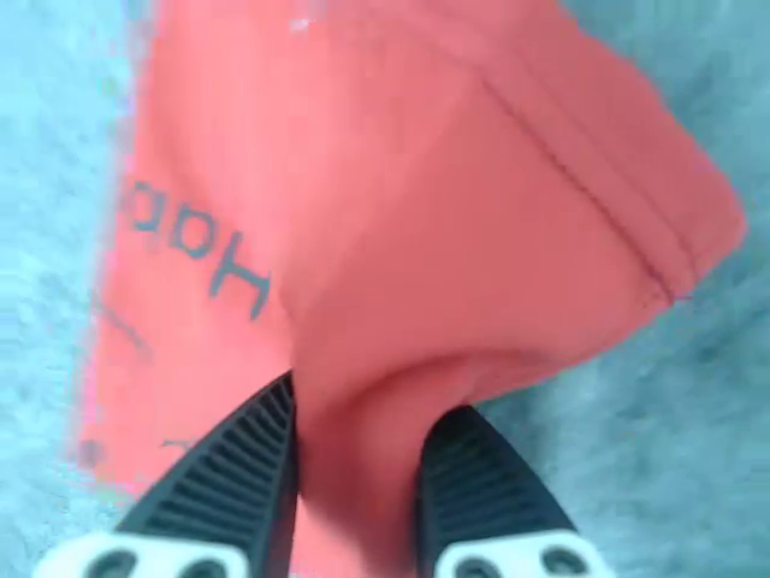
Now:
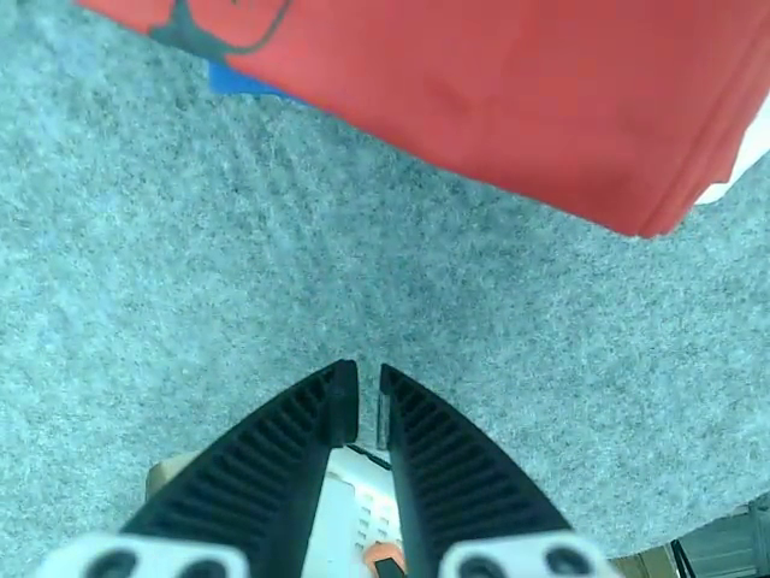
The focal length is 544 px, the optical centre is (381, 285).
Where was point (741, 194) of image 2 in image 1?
out of view
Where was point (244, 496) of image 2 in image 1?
on the gripper
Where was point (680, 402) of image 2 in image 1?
out of view
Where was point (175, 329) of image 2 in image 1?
out of view
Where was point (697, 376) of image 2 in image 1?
out of view
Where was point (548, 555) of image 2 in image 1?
on the gripper
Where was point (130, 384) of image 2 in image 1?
out of view
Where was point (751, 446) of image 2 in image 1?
out of view
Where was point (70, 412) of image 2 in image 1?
out of view
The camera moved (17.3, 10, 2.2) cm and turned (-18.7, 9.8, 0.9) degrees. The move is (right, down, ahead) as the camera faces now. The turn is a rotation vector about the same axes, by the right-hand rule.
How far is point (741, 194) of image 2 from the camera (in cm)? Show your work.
Match in image 1: out of view, so can't triangulate
Depth ~ 18.3 cm
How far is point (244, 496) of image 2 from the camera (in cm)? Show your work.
Match in image 1: it moves with the camera, so can't triangulate
Depth ~ 8.9 cm
